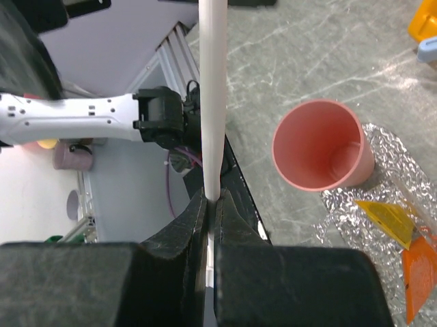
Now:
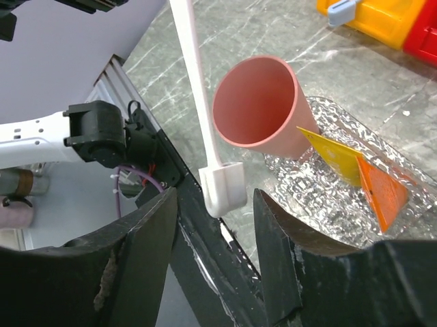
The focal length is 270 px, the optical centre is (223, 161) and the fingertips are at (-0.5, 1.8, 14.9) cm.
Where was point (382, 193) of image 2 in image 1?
[418, 280]
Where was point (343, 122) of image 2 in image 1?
[402, 162]
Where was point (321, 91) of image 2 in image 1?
[387, 122]
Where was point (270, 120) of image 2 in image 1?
[329, 154]
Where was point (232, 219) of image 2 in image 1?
[270, 220]
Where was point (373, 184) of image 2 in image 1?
[412, 275]
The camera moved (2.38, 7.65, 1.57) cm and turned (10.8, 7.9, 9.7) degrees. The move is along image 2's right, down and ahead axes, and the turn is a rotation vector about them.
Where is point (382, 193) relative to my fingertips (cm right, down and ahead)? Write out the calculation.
Match in image 1: (418, 280)
Lens distortion: small
Without the rotation = (418, 280) rotated by (-10.8, -7.9, -9.7) degrees = (401, 299)
Parallax in y = 299 - 193 = 106 px
Pixels from centre = 299 - 161 = 138 px
Depth = (focal length × move down - pixels from centre × move ahead) / parallax = (270 × 7.65 - 138 × 1.57) / 106 = (2065.5 - 216.66) / 106 = 1848.84 / 106 = 17.4 cm
Right of the camera = (x - centre x) × depth / focal length = (382 - 223) × 17.4 / 270 = 10.2 cm
Down from the camera = (y - centre y) × depth / focal length = (193 - 161) × 17.4 / 270 = 2.1 cm
Offset = (right, down, depth) - fingertips = (10.2, 2.1, 17.4) - (-0.5, 1.8, 14.9) = (10.7, 0.3, 2.5) cm
Would the fingertips close on that exact spot? no
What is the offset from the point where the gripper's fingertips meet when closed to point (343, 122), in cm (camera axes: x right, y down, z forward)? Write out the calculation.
Match in image 1: (402, 162)
Lens distortion: small
Without the rotation = (402, 162) rotated by (-10.8, -7.9, -9.7) degrees = (356, 186)
Parallax in y = 186 - 122 = 64 px
Pixels from centre = 186 - 161 = 25 px
Depth = (focal length × move down - pixels from centre × move ahead) / parallax = (270 × 7.65 - 25 × 1.57) / 64 = (2065.5 - 39.25) / 64 = 2026.25 / 64 = 31.7 cm
Right of the camera ≈ 14.3 cm
Down from the camera ≈ -4.6 cm
Offset = (right, down, depth) - fingertips = (14.3, -4.6, 31.7) - (-0.5, 1.8, 14.9) = (14.8, -6.4, 16.8) cm
Would the fingertips close on that exact spot? no
